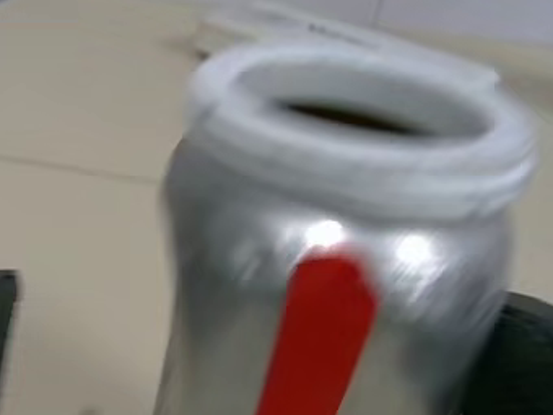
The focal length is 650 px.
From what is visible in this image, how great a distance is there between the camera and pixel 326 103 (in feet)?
0.299

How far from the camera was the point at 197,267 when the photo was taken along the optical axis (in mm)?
72

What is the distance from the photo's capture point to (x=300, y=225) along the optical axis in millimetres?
68

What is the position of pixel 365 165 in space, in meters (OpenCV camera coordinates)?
(0.009, -0.004, 0.068)

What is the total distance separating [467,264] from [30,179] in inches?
9.44

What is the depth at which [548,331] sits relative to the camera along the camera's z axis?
78mm

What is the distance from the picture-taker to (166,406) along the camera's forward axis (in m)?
0.085

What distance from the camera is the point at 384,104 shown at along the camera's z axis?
9.1 centimetres

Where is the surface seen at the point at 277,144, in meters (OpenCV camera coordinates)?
(0.000, -0.007, 0.069)

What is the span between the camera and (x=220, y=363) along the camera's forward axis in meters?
0.073

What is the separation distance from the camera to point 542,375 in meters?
0.075

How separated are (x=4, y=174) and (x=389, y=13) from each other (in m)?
0.512

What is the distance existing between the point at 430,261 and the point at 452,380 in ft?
0.061

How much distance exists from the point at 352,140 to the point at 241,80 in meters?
0.020

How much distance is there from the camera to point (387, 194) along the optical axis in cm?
6.8

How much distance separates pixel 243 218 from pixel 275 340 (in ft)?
0.045

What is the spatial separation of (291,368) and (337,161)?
0.023m

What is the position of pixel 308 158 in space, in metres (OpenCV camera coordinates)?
(0.003, -0.005, 0.068)
